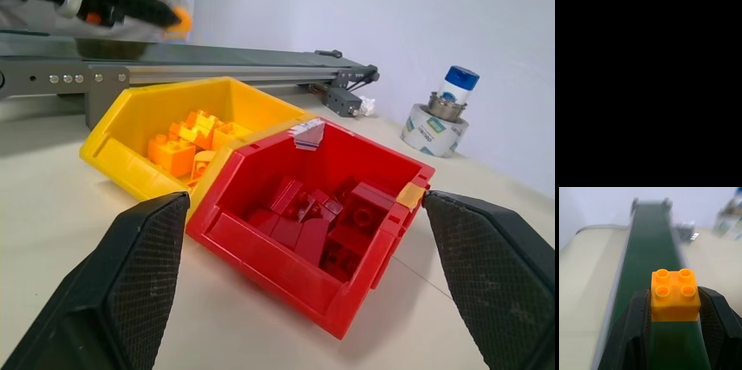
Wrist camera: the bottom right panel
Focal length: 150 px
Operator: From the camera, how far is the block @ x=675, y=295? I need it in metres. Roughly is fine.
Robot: 0.09
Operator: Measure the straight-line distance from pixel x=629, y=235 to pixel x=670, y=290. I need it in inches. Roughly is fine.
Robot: 9
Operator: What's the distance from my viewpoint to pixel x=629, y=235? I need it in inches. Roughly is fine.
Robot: 12
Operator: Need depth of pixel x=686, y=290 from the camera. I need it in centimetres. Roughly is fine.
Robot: 9
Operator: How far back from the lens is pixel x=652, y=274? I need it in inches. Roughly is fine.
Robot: 4
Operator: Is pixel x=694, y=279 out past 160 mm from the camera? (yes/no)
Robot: No.
